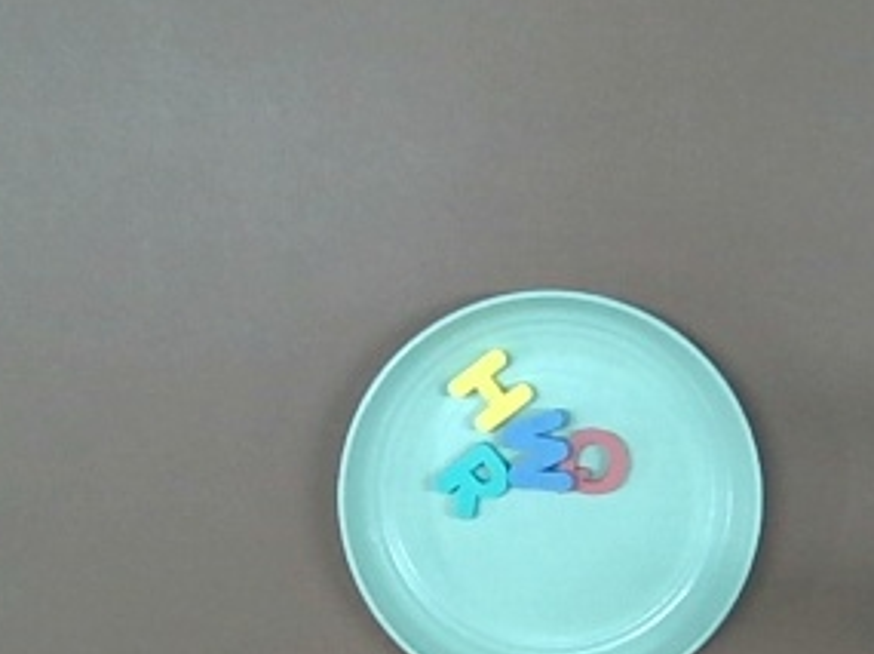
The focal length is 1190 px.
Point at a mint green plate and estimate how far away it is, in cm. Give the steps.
Pixel: (553, 597)
Edge pixels: (338, 498), (762, 498)
Apparent size = 762 - 338 = 424 px
Real size ≈ 20.0 cm
Distance = focal length * real size / apparent size = 1190 * 20.0 / 424 = 56.1 cm
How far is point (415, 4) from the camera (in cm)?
54.7
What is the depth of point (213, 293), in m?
0.57
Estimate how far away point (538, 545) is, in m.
0.58
